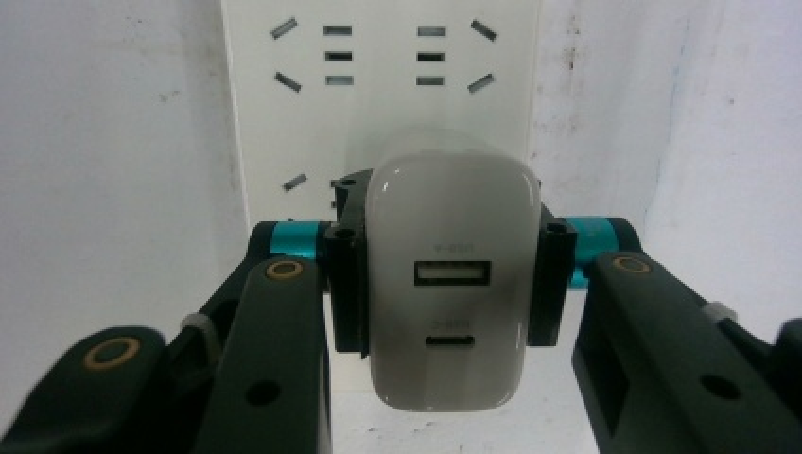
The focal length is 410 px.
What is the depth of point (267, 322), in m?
0.062
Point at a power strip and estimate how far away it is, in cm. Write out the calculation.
Position in the image: (354, 70)
Edges: (235, 111), (530, 111)
Apparent size = 530 - 235 = 295 px
Actual size: about 8.4 cm
Depth = focal length * actual size / apparent size = 410 * 8.4 / 295 = 11.7 cm
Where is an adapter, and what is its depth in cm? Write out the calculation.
Position in the image: (453, 205)
Edges: (369, 279), (530, 279)
Apparent size = 530 - 369 = 161 px
Actual size: about 3.2 cm
Depth = focal length * actual size / apparent size = 410 * 3.2 / 161 = 8.1 cm
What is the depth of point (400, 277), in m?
0.082
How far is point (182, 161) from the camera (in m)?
0.149
